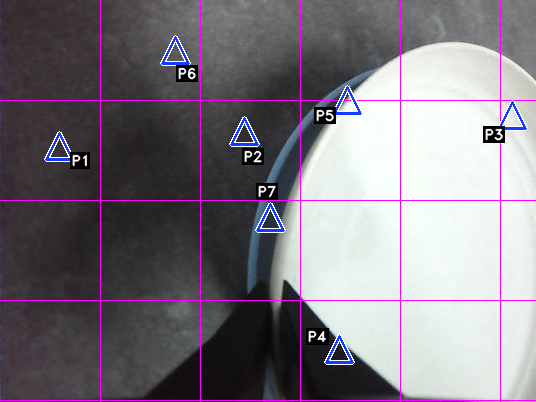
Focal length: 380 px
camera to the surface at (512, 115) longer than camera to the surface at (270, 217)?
yes
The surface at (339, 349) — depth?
around 3.2 inches
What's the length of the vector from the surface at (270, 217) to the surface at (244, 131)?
around 2.3 inches
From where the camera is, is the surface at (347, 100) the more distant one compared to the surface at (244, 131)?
no
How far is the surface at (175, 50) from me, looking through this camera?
around 6.6 inches
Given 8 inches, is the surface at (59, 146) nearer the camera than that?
yes
